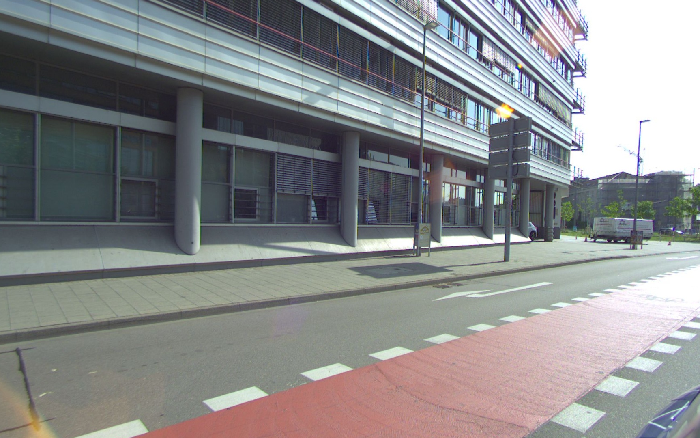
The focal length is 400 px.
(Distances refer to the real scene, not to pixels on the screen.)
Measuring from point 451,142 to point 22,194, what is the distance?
50.2ft

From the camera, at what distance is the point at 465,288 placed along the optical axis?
31.6 feet

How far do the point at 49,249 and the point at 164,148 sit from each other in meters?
3.62

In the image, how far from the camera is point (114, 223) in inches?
356

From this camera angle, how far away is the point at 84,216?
881 cm

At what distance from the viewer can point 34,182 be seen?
320 inches

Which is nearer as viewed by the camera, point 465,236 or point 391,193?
point 391,193

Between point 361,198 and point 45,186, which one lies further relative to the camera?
point 361,198

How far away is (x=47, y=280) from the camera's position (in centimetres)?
752

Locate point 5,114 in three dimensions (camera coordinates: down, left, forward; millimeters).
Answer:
(-2021, 6919, 7912)

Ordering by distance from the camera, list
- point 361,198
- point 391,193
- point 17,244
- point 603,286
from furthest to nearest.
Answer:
point 391,193 > point 361,198 > point 603,286 > point 17,244

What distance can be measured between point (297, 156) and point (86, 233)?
21.2 feet

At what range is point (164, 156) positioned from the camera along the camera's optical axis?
10.3 meters

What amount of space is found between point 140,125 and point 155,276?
3.53 metres

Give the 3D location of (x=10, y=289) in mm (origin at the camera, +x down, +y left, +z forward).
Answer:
(1172, 5876, 6793)

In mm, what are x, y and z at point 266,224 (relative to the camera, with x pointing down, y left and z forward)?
(173, 2535, 12164)

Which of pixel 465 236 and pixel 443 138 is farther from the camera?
pixel 465 236

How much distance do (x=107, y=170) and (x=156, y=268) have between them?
2.55 m

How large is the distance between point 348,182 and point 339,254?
2497 mm

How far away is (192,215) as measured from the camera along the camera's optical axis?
32.0 ft

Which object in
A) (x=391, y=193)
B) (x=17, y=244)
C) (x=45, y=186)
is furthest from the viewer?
(x=391, y=193)

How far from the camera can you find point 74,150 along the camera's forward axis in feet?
28.9

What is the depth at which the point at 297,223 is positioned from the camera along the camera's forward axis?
13.0 meters
